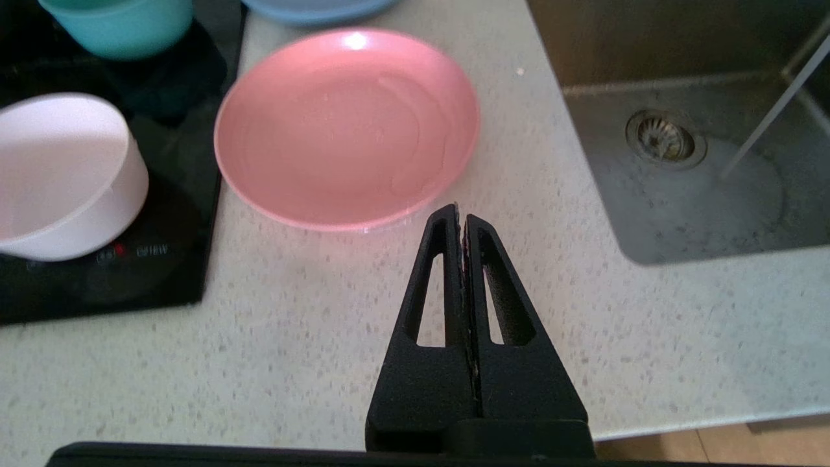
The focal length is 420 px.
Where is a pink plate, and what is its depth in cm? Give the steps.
Position in the image: (347, 126)
Endpoints: (225, 179), (469, 81)
Size in the image = √((469 − 225)² + (179 − 81)²) = 263 px
Physical size ≈ 20.5 cm
Depth = focal length × physical size / size in the image = 420 × 20.5 / 263 = 32.7 cm
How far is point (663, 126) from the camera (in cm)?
61.9
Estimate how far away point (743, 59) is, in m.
0.654
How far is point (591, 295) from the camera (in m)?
0.278
